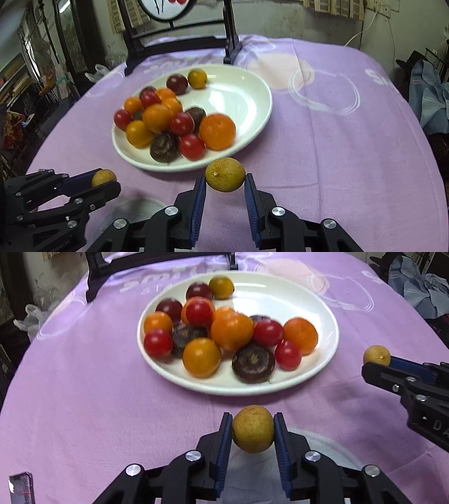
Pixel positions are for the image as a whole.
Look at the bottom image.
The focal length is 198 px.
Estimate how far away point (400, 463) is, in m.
0.150
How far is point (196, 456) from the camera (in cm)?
7.7
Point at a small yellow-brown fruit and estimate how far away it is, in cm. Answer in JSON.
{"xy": [252, 428], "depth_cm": 10.5}
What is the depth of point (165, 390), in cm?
19.3
